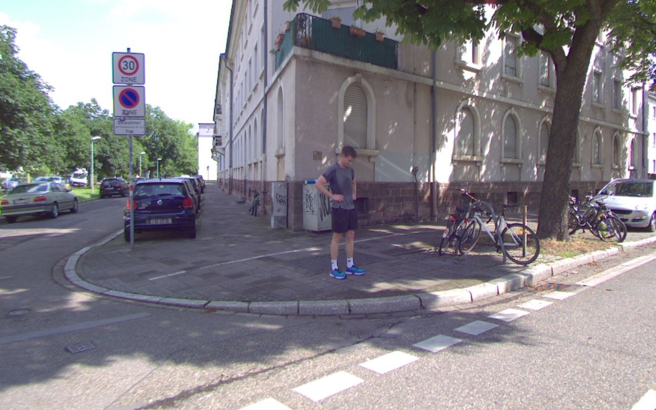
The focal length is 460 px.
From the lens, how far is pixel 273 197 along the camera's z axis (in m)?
11.2

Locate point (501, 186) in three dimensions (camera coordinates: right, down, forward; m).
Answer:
(6.24, -0.65, 16.63)

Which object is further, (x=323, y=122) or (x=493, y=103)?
(x=493, y=103)

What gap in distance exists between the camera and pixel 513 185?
1723 cm

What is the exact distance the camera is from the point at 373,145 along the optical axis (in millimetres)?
12095

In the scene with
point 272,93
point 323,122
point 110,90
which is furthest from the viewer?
point 272,93

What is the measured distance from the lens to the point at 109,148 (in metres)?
46.3

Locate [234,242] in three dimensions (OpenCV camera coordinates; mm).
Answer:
(-1946, 743, 9457)

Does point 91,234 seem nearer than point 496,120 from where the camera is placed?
Yes

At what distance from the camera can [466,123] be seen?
15399 mm

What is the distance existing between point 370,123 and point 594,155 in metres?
16.1

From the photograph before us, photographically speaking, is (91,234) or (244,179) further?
(244,179)

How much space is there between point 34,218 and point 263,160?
32.1 ft

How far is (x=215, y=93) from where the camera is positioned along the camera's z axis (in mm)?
49777

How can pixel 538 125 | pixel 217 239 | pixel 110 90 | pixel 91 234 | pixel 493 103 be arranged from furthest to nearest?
pixel 538 125
pixel 493 103
pixel 91 234
pixel 217 239
pixel 110 90

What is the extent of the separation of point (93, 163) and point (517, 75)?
41.6m

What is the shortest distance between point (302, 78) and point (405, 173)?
172 inches

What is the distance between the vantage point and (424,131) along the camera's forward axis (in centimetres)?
1359

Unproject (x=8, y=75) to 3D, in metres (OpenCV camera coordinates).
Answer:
(-15.81, -6.17, 21.73)

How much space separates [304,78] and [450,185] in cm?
644

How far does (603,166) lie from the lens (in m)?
23.8

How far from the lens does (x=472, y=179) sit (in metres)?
15.5

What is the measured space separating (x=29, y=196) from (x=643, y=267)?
18.4 m
